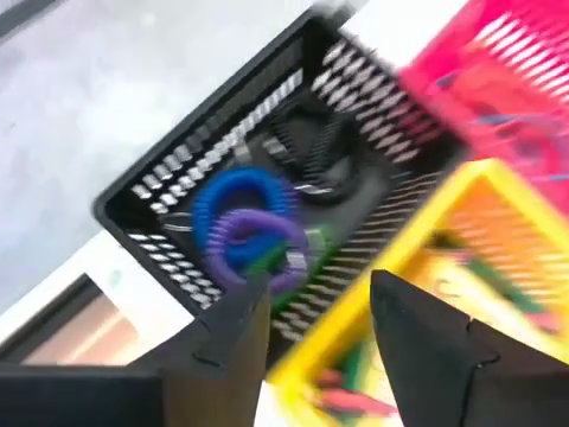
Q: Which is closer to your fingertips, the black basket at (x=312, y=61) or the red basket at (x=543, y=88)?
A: The black basket.
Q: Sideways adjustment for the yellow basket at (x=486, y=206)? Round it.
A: Right 9 centimeters.
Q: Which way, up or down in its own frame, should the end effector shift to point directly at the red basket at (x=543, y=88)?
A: Up.
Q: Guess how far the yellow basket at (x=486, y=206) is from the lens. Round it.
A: Approx. 20 centimeters.
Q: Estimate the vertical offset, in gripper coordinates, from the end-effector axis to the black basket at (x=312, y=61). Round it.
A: Up 6 centimeters.
